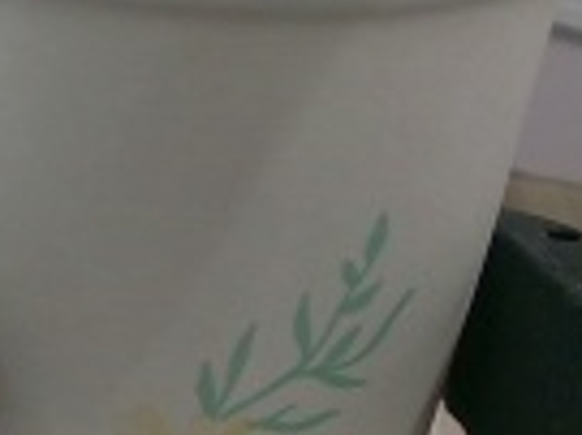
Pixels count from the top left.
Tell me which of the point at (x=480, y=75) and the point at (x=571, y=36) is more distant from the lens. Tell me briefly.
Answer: the point at (x=571, y=36)
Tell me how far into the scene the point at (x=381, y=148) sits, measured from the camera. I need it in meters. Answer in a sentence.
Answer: The point at (x=381, y=148) sits about 0.06 m away.
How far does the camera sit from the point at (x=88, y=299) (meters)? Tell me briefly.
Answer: Around 0.07 m.
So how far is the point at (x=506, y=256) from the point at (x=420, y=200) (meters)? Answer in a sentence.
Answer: The distance is about 0.02 m.
